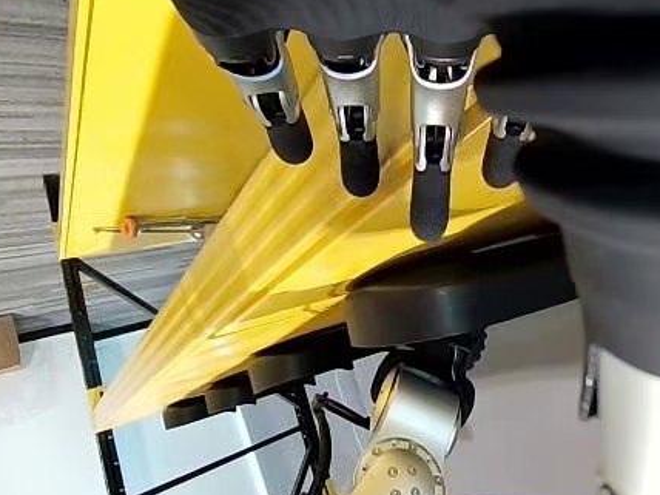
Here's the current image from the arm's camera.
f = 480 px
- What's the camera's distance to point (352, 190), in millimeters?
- about 161 mm
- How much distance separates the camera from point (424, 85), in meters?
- about 0.113 m
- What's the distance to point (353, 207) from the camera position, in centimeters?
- about 18.1 cm
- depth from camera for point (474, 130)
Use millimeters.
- about 165 mm
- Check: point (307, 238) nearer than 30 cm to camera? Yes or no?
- yes
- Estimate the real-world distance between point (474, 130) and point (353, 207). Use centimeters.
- about 5.1 cm
